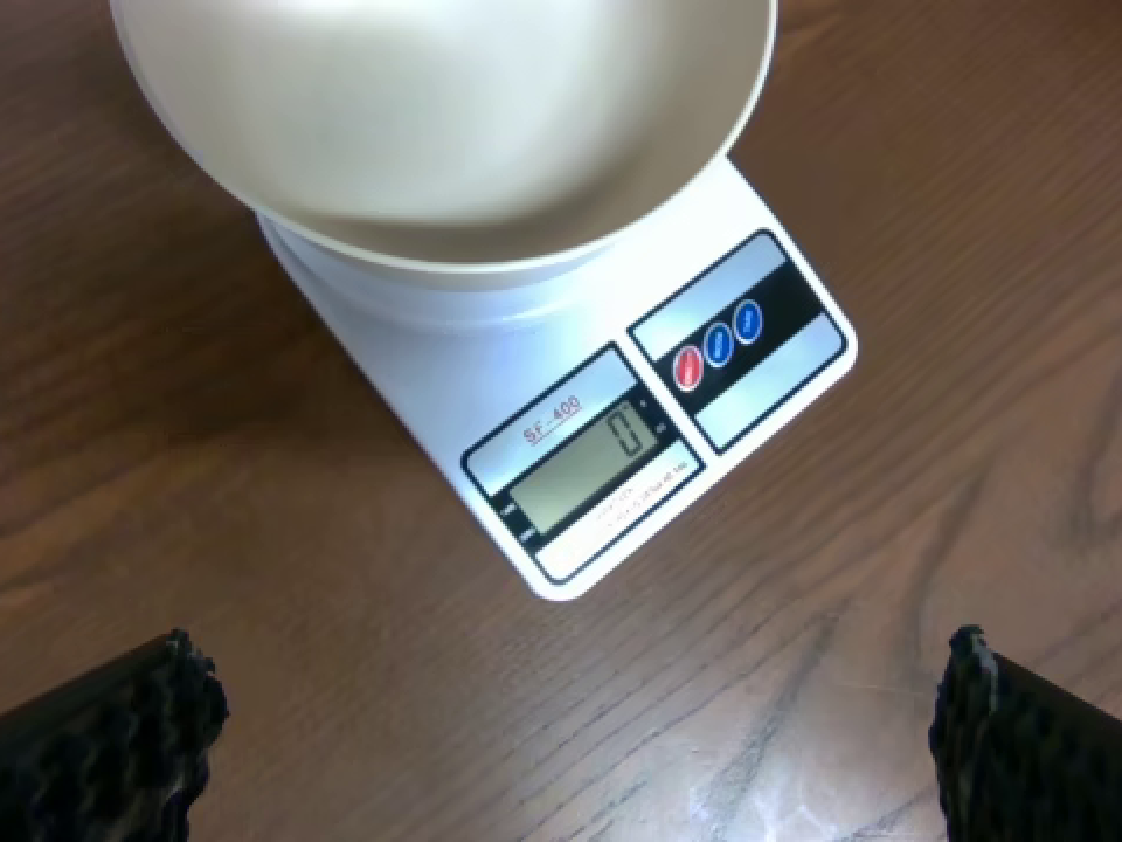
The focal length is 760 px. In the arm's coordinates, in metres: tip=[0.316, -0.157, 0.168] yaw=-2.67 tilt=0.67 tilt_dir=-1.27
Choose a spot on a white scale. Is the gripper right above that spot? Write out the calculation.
White scale: at (585, 389)
Going straight down, the gripper lands at: (515, 618)
Offset right in the picture ≈ 0.021 m
Offset up in the picture ≈ 0.077 m
Picture right, in the arm's axes = (cos(yaw), sin(yaw)) = (cos(-2.67), sin(-2.67)) = (-0.891, -0.454)
Picture up, in the arm's axes = (-sin(yaw), cos(yaw)) = (0.454, -0.891)
Move = offset right * picture right + offset up * picture up = 0.021 * (-0.891, -0.454) + 0.077 * (0.454, -0.891) = (0.016, -0.078) m
Target = tip + move = (0.316, -0.157) + (0.016, -0.078) = (0.332, -0.235) m
Distance to move = sqrt(0.016^2 + (-0.078)^2) = 0.080 m
Lined up (within 0.02 m)? 0.080 >= 0.02, so no
